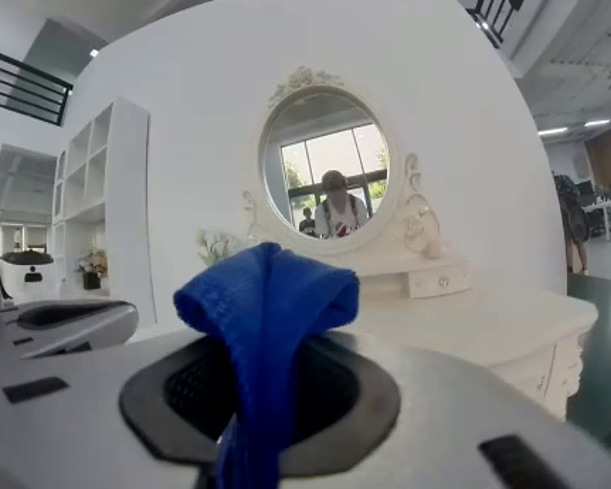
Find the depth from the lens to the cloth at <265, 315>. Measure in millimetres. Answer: 92 millimetres
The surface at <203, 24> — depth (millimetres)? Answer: 830 millimetres
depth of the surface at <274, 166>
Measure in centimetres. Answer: 76.9 centimetres
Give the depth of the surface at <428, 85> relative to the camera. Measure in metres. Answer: 0.618 metres
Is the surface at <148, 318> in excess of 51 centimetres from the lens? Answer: Yes
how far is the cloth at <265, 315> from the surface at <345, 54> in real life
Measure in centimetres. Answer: 98.6 centimetres
